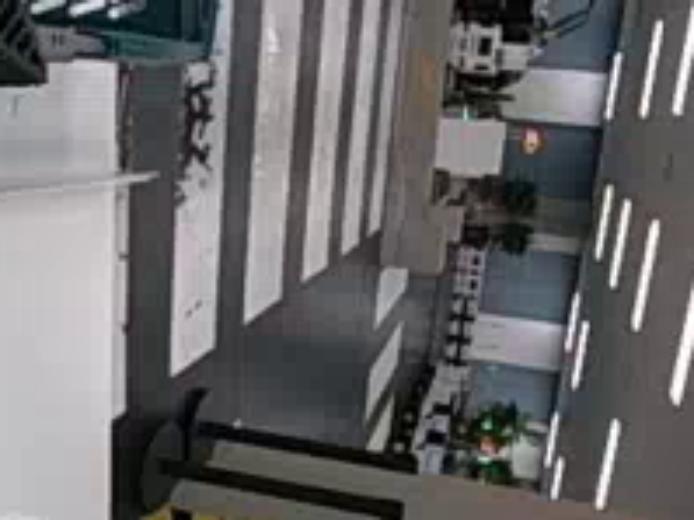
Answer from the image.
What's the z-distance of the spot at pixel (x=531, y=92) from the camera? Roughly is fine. 575in.
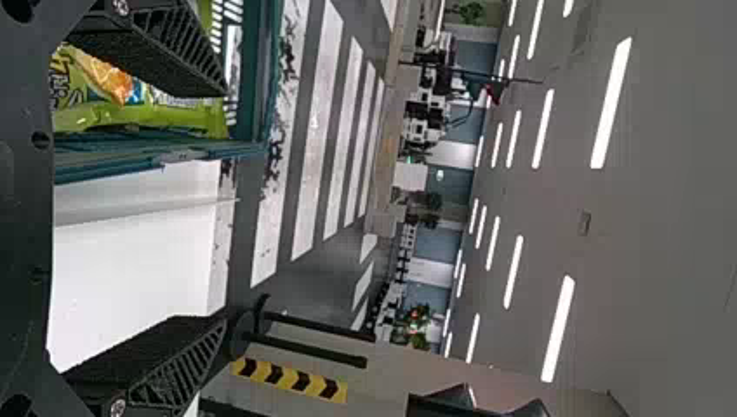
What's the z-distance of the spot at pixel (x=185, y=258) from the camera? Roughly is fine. 24in.
